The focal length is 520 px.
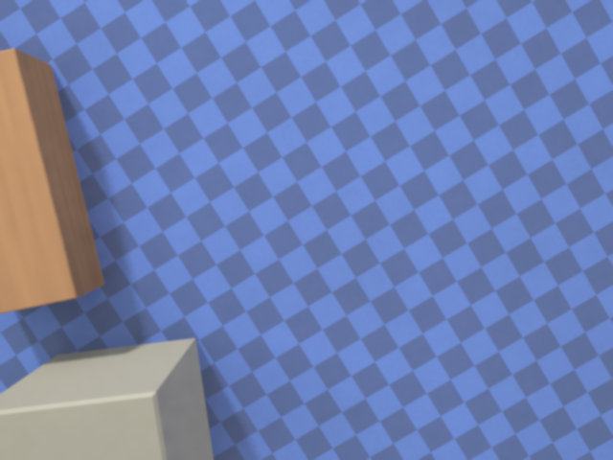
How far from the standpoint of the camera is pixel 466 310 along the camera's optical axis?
15.7cm

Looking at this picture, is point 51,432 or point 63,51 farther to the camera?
point 63,51

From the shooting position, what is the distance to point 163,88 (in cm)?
15.2

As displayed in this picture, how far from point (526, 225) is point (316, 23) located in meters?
0.09

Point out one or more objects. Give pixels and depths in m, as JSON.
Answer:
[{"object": "block", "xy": [39, 194], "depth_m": 0.135}]

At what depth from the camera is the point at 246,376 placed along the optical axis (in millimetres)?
159

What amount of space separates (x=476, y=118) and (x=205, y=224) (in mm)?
85

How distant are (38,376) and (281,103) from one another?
99 mm

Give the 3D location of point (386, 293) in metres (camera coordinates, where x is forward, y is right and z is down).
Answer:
(0.156, 0.024, 0.019)

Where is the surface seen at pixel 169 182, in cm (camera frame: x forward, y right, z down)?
(15.4, -4.0, -1.4)

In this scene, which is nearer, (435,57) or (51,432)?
(51,432)

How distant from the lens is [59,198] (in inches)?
5.49

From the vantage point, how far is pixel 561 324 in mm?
157

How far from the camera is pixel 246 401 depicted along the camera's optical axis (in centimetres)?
16.0

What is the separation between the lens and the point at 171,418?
0.13 m

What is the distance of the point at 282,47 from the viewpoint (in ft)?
0.49

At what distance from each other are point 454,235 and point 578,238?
36 mm
